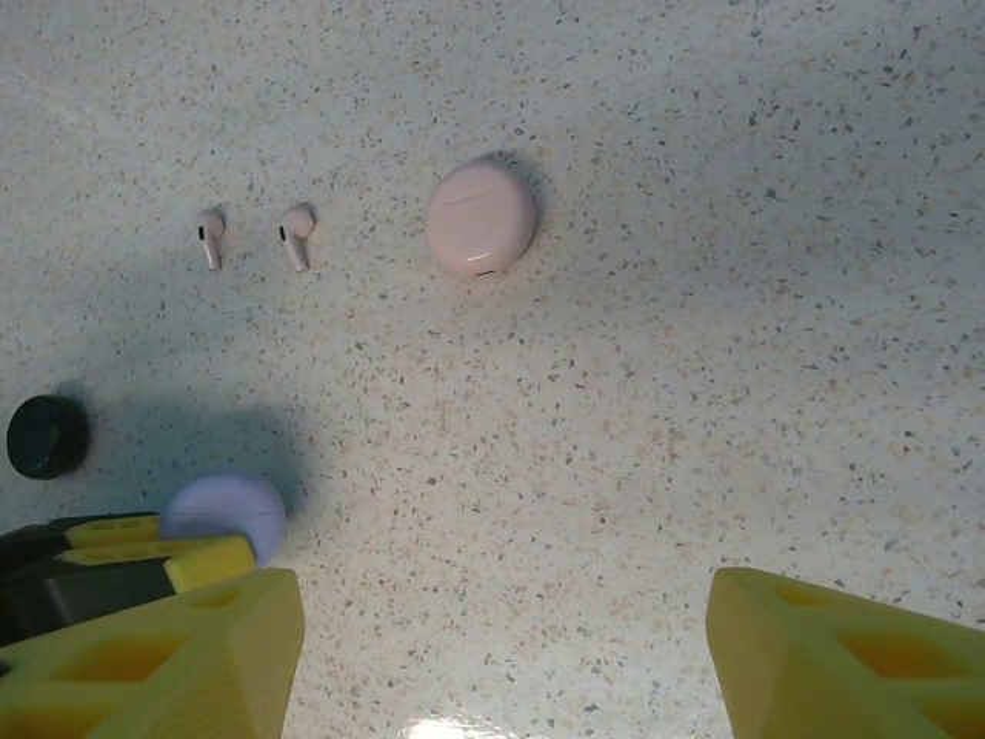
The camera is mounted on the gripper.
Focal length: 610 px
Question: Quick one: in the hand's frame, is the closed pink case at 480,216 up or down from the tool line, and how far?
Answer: 2.1cm up.

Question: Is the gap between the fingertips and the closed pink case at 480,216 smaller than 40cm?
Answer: Yes.

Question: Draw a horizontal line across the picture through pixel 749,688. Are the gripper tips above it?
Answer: Yes.

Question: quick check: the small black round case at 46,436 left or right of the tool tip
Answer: Left.

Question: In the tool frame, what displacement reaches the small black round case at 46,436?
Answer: 25.6cm left, 10.8cm down, 21.8cm forward.

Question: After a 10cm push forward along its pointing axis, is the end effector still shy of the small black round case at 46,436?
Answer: Yes.

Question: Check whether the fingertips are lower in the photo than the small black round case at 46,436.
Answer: Yes.

